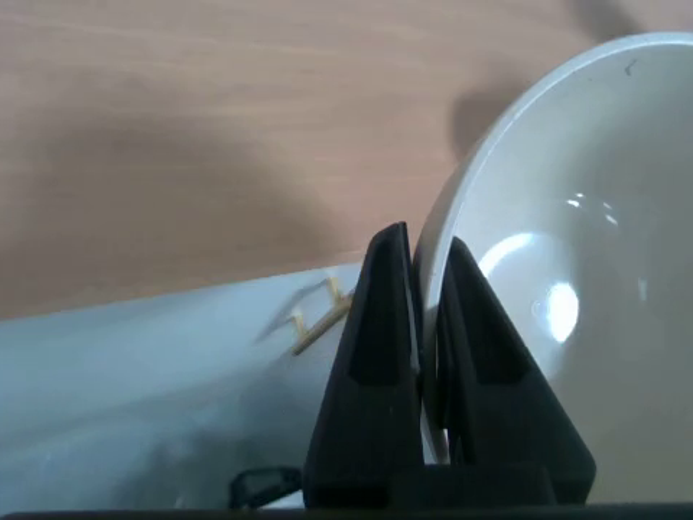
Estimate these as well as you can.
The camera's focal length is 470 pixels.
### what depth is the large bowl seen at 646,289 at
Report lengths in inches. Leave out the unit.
6.3

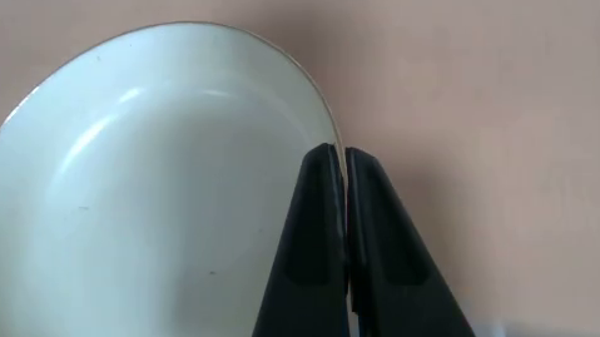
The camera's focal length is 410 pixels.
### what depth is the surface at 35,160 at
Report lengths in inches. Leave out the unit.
6.4

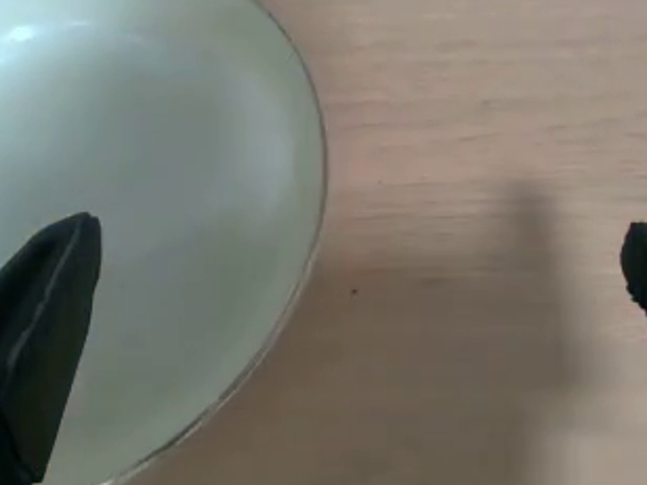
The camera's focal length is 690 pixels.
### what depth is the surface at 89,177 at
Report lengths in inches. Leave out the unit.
7.2

